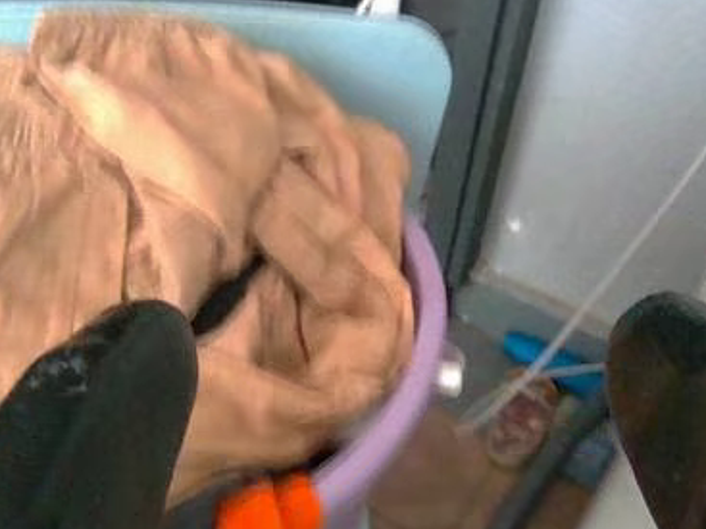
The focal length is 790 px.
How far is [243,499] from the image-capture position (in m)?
0.273

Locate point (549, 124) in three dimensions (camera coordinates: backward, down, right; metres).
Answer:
(-0.947, -0.168, 0.234)

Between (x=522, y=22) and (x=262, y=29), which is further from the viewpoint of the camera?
(x=522, y=22)

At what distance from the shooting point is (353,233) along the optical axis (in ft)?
1.288

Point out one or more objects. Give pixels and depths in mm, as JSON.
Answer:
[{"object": "lilac basin", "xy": [370, 454], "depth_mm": 313}]

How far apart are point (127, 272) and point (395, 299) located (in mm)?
129

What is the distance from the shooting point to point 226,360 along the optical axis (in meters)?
0.323

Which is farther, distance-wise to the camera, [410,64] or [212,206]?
[410,64]

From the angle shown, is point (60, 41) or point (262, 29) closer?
point (60, 41)

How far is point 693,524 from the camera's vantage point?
0.268 ft

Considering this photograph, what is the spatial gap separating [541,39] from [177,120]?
64.8 centimetres

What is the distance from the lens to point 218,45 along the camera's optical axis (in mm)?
440

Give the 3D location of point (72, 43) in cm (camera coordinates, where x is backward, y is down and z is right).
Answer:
(-41.5, -11.6, -14.8)

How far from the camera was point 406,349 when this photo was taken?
374mm

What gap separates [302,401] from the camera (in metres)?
0.334

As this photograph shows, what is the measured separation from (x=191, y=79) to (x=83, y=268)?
0.437 feet

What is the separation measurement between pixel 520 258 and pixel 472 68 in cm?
26.5

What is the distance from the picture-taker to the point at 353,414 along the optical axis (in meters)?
0.345
